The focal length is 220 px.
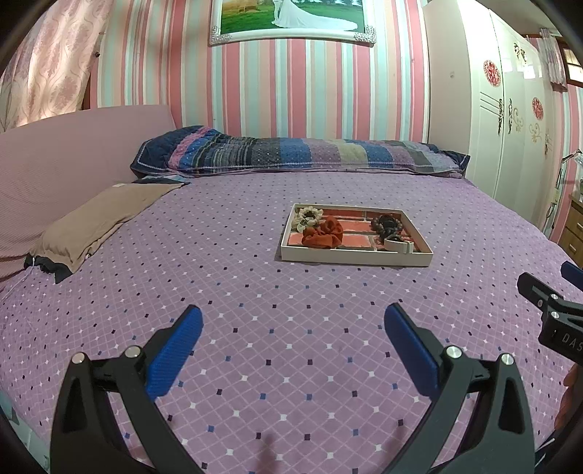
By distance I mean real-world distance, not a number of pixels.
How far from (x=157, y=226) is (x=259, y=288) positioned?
17.88 inches

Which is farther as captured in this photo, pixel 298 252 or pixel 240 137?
pixel 240 137

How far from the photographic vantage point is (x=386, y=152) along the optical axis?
3.958 ft

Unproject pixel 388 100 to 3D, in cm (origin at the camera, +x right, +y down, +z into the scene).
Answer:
(81.8, -118.5, 151.9)

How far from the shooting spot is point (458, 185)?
1.068m

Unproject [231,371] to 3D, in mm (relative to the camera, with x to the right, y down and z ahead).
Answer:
(-76, 168, 242)

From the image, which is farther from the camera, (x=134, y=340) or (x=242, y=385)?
(x=134, y=340)

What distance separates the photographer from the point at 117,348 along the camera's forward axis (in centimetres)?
23.6

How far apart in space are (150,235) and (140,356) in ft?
2.064

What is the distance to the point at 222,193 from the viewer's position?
0.855 metres

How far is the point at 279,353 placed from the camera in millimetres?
270

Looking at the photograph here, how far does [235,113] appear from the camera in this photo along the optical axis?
1.607m

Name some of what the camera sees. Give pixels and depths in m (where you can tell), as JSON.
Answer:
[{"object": "white band", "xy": [400, 245]}, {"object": "bedspread", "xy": [255, 292], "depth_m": 0.381}, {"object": "rust-red fabric scrunchie", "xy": [323, 235], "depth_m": 0.447}, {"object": "shallow white rectangular tray", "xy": [355, 258], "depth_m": 0.445}]

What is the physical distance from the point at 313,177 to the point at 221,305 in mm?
864

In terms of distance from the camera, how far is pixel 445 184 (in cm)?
107.2

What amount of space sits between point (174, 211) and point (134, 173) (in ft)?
2.466

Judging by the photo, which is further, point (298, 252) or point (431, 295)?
point (298, 252)

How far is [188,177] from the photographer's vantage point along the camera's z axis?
1152 mm
